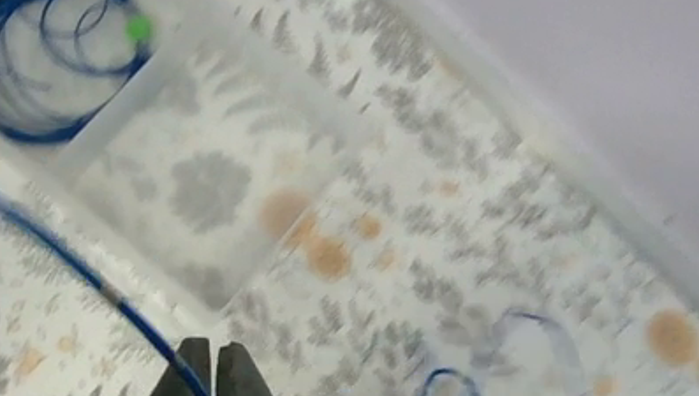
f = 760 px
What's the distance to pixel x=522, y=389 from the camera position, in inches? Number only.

21.7

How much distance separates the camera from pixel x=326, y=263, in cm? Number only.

54.5

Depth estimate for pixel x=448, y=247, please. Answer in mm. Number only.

571

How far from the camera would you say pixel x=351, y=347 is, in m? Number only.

0.530

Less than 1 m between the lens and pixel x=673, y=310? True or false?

True

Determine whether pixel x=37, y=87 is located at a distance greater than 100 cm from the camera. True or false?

False

